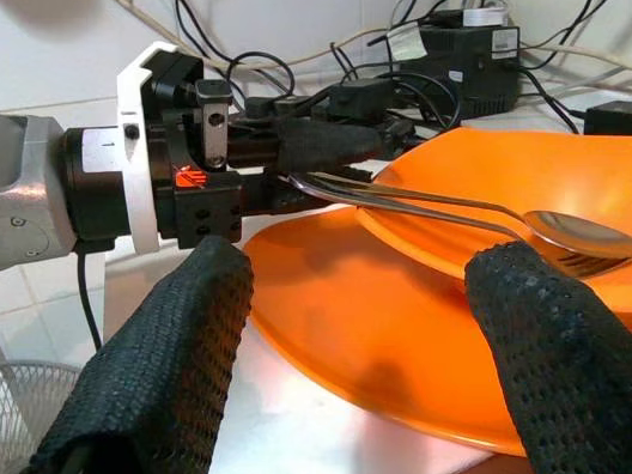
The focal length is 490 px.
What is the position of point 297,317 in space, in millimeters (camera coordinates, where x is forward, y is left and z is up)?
(240, 9, -40)

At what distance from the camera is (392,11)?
2.477 ft

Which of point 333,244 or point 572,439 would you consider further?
point 333,244

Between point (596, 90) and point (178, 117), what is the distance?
53.5 cm

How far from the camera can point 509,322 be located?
8.2 cm

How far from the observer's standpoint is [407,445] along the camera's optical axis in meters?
0.173

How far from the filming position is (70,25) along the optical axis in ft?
2.029

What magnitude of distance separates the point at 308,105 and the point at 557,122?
297mm

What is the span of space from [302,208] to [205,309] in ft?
0.546

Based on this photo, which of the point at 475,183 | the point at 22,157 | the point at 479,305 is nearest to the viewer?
the point at 479,305

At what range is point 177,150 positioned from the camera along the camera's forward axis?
195 mm

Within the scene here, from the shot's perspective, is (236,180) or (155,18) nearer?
(236,180)

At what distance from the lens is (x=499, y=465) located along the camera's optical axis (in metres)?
0.157

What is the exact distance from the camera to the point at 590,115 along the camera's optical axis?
0.486 metres

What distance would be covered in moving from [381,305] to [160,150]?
12.9 cm

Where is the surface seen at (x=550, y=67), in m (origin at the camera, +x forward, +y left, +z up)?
(0.593, -0.301, 0.218)

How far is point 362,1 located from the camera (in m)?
0.734

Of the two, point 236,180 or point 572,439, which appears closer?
point 572,439

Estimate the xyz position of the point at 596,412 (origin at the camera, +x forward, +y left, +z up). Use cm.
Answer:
(6.1, -3.7, -2.3)

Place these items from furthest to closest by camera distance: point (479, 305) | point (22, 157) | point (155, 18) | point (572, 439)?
point (155, 18), point (22, 157), point (479, 305), point (572, 439)

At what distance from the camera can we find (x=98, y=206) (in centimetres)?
20.0

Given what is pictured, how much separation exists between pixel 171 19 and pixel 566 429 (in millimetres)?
704

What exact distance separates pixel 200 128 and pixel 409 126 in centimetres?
35.2
